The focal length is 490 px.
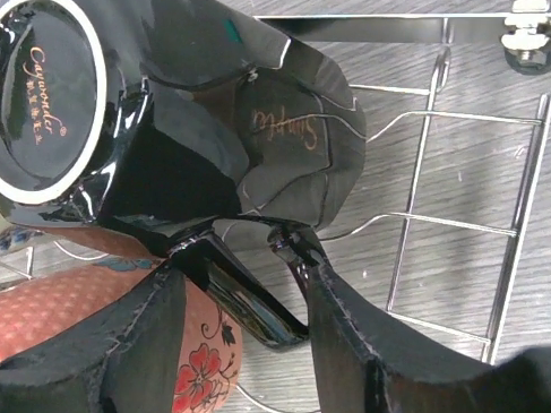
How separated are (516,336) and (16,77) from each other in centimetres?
20.9

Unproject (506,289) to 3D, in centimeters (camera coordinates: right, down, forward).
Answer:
(9.8, 3.5, 21.1)

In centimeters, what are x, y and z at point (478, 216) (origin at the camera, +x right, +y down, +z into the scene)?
(8.8, 0.4, 21.6)

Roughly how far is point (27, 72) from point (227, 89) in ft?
0.152

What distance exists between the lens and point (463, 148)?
219 millimetres

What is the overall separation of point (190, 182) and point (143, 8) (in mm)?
40

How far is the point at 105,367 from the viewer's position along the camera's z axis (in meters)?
0.071

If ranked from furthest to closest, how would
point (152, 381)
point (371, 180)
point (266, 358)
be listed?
point (266, 358), point (371, 180), point (152, 381)

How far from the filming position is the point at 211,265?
13.1cm

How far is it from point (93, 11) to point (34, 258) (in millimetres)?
288

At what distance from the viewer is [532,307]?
0.208 meters

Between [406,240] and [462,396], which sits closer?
[462,396]

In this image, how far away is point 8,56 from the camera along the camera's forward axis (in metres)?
0.110

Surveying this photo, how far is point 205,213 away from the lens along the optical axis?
12.4cm

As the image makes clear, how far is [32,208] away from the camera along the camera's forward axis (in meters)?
0.113

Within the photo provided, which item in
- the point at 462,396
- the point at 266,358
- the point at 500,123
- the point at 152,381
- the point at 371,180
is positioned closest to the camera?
the point at 462,396

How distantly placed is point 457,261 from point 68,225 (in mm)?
170

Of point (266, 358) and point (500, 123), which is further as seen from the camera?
point (266, 358)

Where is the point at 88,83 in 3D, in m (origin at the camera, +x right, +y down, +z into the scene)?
(-0.040, -0.027, 0.104)

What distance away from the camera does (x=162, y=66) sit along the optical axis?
107 mm

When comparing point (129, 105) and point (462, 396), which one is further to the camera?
point (129, 105)

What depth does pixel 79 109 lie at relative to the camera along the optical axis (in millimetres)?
105

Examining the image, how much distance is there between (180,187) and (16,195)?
3.8 centimetres
